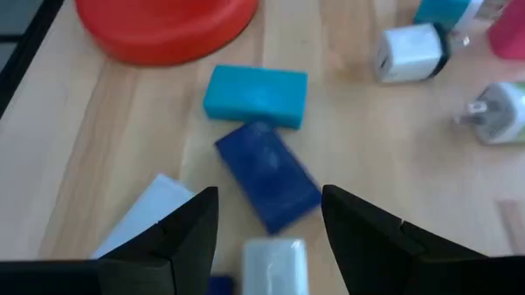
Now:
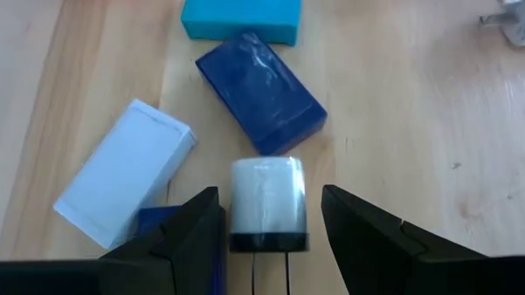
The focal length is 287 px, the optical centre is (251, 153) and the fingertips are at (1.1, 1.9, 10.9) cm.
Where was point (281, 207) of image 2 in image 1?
[286, 286]
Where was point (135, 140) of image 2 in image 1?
[158, 213]
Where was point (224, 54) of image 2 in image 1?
[239, 139]
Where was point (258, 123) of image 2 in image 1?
[266, 203]
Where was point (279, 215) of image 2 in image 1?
[284, 292]
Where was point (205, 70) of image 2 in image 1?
[222, 151]
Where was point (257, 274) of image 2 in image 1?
out of view
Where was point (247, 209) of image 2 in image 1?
[256, 285]
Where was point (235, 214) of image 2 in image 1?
[245, 289]
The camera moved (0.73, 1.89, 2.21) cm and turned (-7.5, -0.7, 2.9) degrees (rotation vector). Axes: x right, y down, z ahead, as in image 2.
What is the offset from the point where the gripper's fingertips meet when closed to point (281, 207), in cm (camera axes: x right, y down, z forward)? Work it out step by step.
In image 1: (286, 286)
Lens distortion: small
With the camera's turn undone = (286, 286) rotated by (7.5, 0.7, -2.9) degrees = (293, 241)
Parallax in y = 241 - 207 = 34 px
Pixels from centre = 241 - 153 = 88 px
Depth = (focal length * move down - pixels from centre * move ahead) / parallax = (287 * 1.89 - 88 * 2.21) / 34 = (542.43 - 194.48) / 34 = 347.95 / 34 = 10.2 cm
Right of the camera = (x - centre x) * depth / focal length = (281 - 251) * 10.2 / 287 = 1.1 cm
Down from the camera = (y - centre y) * depth / focal length = (207 - 153) * 10.2 / 287 = 1.9 cm
Offset = (right, down, depth) - fingertips = (1.1, 1.9, 10.2) - (1.1, 1.9, 10.9) = (0.0, 0.0, -0.7) cm
Between the fingers? yes
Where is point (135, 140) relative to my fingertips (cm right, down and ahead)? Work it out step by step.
In image 1: (158, 213)
Lens distortion: small
With the camera's turn undone = (158, 213) rotated by (7.5, 0.7, -2.9) degrees = (166, 179)
Parallax in y = 179 - 140 = 39 px
Pixels from centre = 179 - 153 = 26 px
Depth = (focal length * move down - pixels from centre * move ahead) / parallax = (287 * 1.89 - 26 * 2.21) / 39 = (542.43 - 57.46) / 39 = 484.97 / 39 = 12.4 cm
Right of the camera = (x - centre x) * depth / focal length = (135 - 251) * 12.4 / 287 = -5.0 cm
Down from the camera = (y - centre y) * depth / focal length = (140 - 153) * 12.4 / 287 = -0.6 cm
Offset = (right, down, depth) - fingertips = (-5.0, -0.6, 12.4) - (1.1, 1.9, 10.9) = (-6.1, -2.5, 1.5) cm
Between the fingers? no
